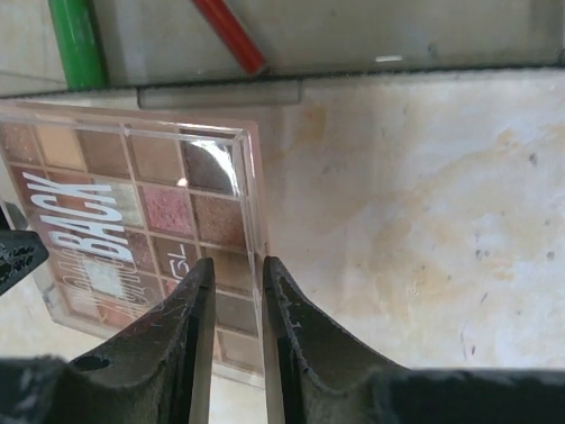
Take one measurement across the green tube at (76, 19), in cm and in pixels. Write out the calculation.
Actual size ≈ 1.9 cm
Edges: (53, 25), (90, 16)
Size in pixels = √((90 − 53)² + (25 − 16)²) = 38 px
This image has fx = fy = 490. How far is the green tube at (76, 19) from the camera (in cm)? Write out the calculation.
Depth = focal length × actual size ÷ size in pixels = 490 × 1.9 ÷ 38 = 24.5 cm
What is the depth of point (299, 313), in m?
0.10
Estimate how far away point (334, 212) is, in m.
0.22
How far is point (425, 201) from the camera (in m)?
0.20
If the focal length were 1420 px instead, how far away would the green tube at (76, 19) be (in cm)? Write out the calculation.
Depth = focal length × actual size ÷ size in pixels = 1420 × 1.9 ÷ 38 = 71.0 cm
